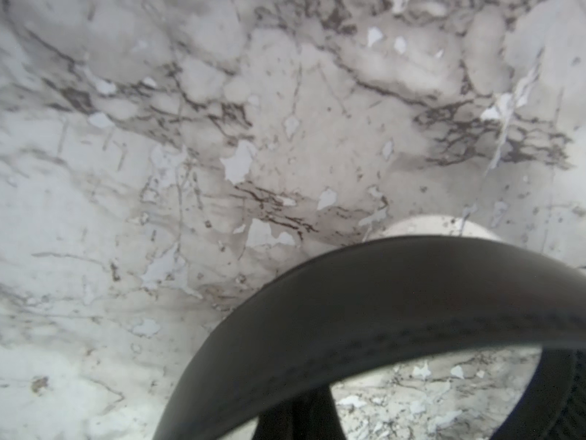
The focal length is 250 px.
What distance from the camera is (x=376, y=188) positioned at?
90mm

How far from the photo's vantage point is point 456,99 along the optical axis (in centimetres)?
8.7

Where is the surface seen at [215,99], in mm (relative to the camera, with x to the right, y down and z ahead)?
(-23, -34, 74)

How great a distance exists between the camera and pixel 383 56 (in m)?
0.079

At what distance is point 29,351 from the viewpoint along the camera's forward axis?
8.3 cm

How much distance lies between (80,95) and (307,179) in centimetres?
6.9

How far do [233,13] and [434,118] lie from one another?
0.071 m

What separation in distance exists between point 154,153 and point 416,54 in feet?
0.288

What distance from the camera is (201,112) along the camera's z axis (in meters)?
0.074

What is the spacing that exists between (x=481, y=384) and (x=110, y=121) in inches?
7.59

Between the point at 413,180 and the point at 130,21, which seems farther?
the point at 413,180

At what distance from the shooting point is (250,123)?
7.7 centimetres

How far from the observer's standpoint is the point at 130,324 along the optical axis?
0.087 metres

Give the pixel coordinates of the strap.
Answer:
(390, 304)

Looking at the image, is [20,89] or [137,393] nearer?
[20,89]

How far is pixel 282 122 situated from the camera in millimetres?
79

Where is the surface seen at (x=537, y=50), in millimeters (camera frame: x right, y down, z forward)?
(84, -55, 87)

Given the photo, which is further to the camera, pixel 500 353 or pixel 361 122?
pixel 500 353
